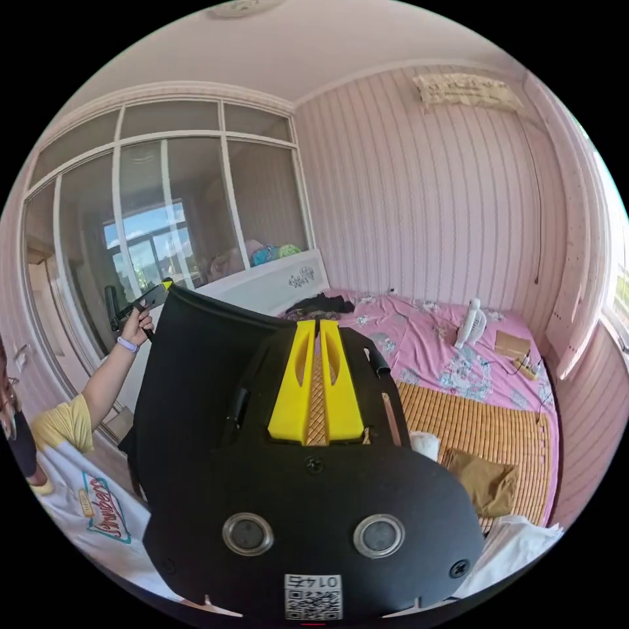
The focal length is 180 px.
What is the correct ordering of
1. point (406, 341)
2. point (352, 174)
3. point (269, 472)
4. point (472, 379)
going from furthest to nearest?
point (352, 174), point (406, 341), point (472, 379), point (269, 472)

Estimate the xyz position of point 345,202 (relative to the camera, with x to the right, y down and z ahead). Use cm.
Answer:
(29.6, -118.3, 161.2)

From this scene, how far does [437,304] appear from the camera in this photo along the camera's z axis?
1.482 m

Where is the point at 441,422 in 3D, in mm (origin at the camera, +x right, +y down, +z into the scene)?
(524, 427, 592)

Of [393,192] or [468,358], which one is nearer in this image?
[468,358]

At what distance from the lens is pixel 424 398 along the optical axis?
723mm

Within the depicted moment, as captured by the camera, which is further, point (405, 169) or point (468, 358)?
point (405, 169)

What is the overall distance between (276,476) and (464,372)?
112.4 cm

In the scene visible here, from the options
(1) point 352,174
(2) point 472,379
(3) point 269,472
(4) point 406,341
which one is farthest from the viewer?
(1) point 352,174

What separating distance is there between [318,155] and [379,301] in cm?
170.7

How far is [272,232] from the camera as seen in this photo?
7.213 ft

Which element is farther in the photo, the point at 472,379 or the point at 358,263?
the point at 358,263

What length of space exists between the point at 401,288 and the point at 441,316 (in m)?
0.523

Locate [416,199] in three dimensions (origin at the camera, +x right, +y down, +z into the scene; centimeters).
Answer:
(87.5, -105.6, 125.4)

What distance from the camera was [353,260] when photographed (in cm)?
185.7

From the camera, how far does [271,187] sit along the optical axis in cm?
191.6

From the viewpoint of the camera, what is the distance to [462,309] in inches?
52.30

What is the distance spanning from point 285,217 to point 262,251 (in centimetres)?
54.5

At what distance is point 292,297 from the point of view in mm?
1770

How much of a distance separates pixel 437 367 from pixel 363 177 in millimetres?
1711

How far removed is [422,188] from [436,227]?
361 millimetres

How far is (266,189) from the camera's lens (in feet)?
6.434

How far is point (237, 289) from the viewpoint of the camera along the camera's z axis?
53.36 inches
